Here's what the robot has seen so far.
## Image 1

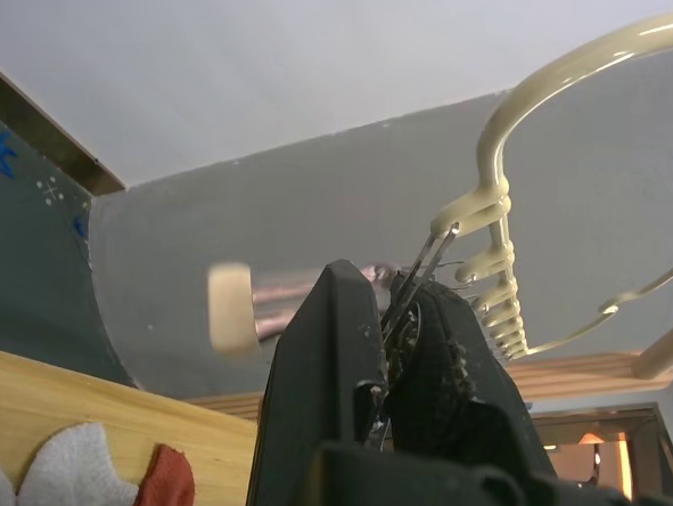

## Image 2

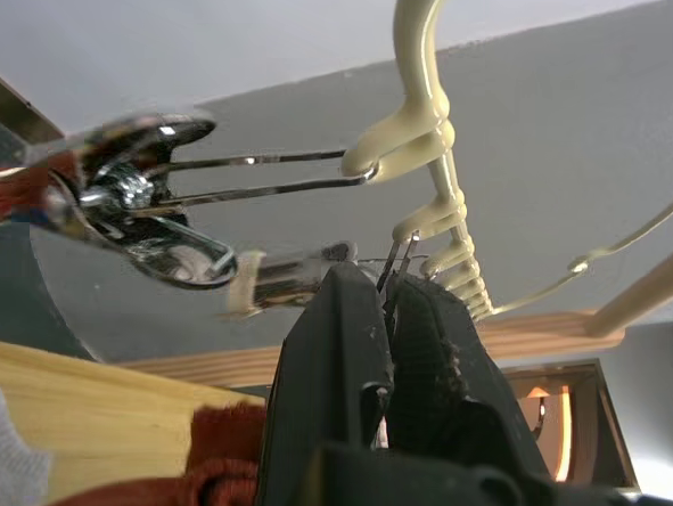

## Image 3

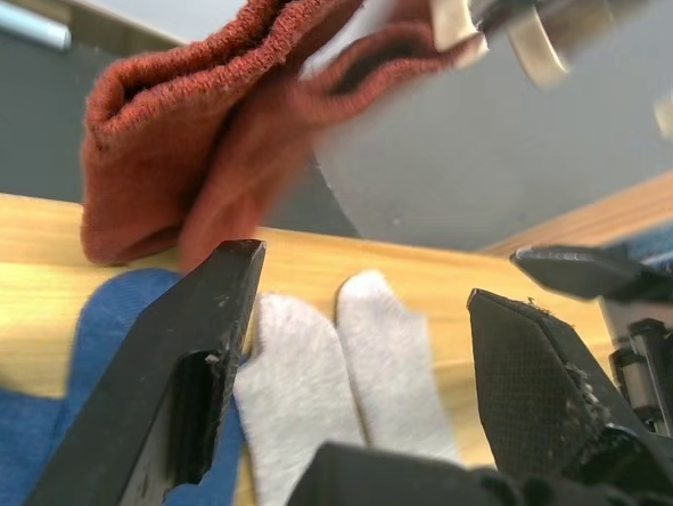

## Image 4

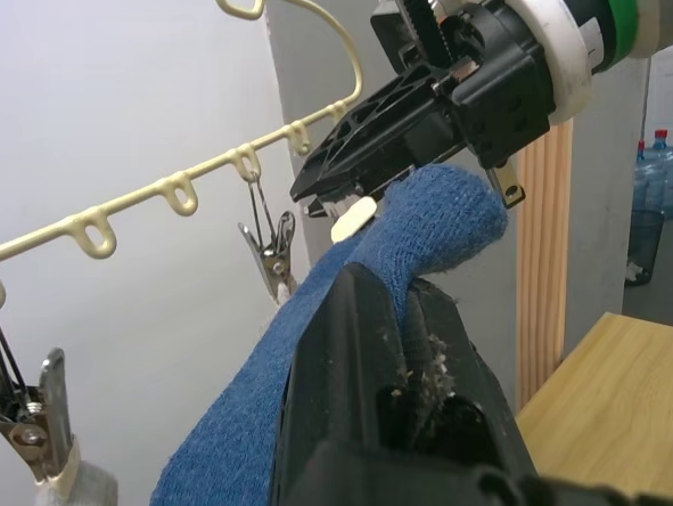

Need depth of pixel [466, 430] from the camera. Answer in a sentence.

It's about 60 mm away.

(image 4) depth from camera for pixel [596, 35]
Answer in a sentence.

It's 156 mm away.

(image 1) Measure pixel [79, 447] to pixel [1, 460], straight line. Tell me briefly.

About 40 mm.

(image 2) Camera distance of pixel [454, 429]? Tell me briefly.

Depth: 64 mm.

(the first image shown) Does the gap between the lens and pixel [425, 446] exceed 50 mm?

yes

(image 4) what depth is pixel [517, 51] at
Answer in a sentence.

Pixel [517, 51] sits about 146 mm away.

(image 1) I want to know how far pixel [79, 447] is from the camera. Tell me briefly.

About 257 mm.

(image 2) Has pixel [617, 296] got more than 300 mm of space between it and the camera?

yes

